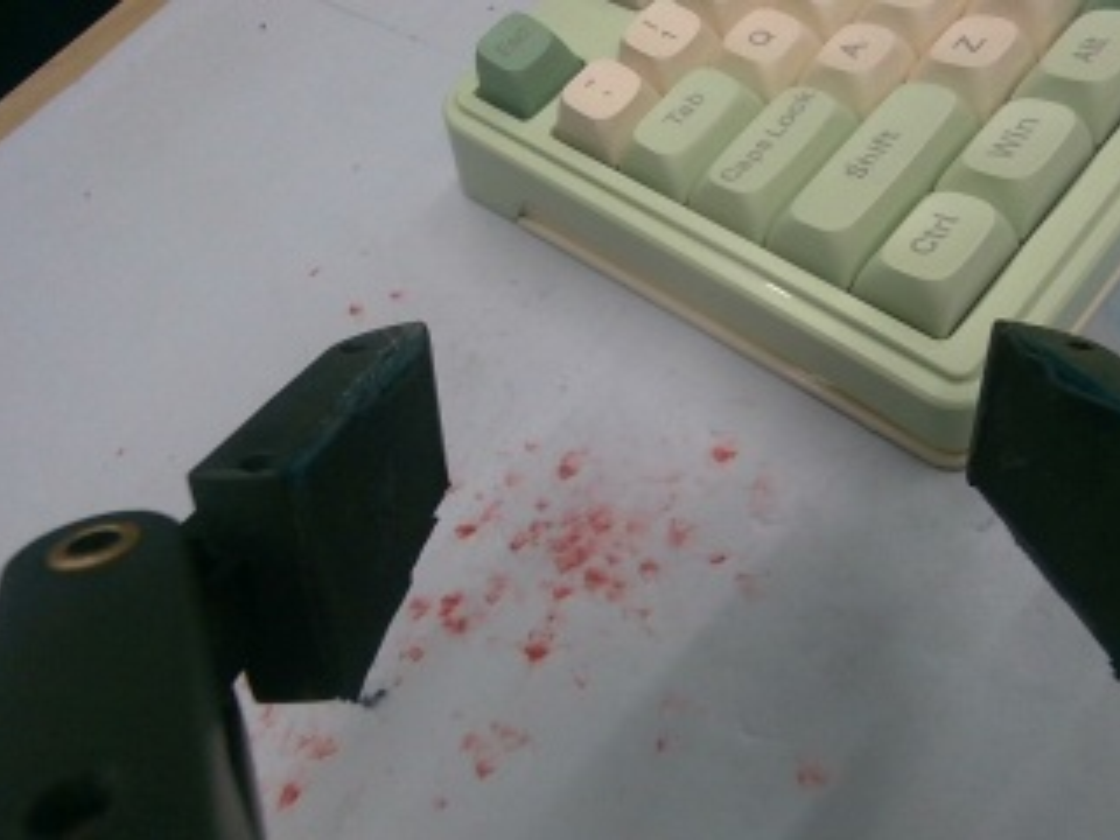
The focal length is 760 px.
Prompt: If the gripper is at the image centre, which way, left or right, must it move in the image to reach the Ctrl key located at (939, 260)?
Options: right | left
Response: right

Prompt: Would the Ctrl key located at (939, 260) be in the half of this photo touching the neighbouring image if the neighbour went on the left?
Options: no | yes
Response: no

